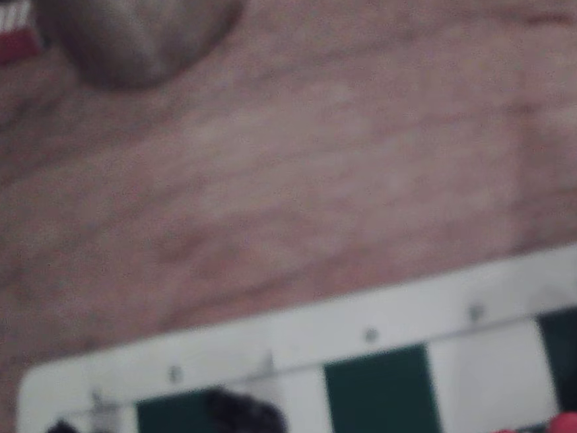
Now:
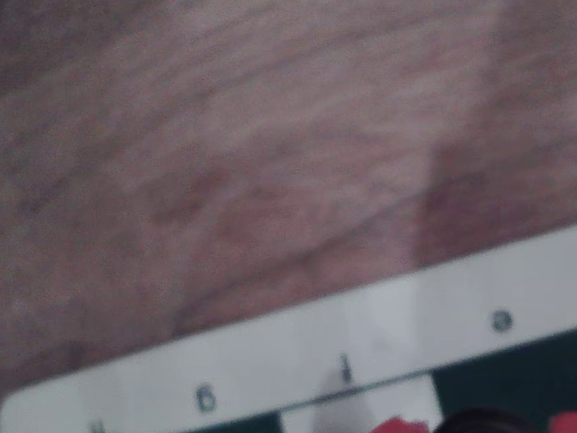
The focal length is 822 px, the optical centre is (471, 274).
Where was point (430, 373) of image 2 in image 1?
[322, 366]
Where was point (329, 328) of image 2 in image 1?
[262, 334]
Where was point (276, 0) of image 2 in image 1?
[254, 129]
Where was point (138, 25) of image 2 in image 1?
[159, 133]
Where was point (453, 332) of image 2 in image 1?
[340, 340]
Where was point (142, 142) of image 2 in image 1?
[155, 210]
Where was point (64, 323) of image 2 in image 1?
[84, 322]
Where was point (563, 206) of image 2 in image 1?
[418, 269]
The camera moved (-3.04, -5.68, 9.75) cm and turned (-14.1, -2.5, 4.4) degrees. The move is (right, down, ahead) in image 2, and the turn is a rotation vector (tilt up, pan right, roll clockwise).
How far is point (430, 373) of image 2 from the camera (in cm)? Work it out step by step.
In image 1: (322, 366)
Lens distortion: small
Without the rotation = (322, 366) rotated by (14.1, 2.5, -4.4) degrees = (358, 173)
Disparity in y = 173 − 373 = -200 px
Pixels from centre = 173 − 274 = -101 px
Depth = (focal length × move down − pixels from centre × move ahead) ÷ disparity = (822 × (-5.68) − (-101) × 9.75) ÷ (-200) = (-4668.96 − (-984.75)) ÷ (-200) = -3684.21 ÷ (-200) = 18.4 cm
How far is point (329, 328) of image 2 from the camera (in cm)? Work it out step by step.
In image 1: (262, 334)
Lens distortion: too large to triangulate
Depth ≈ 19.0 cm
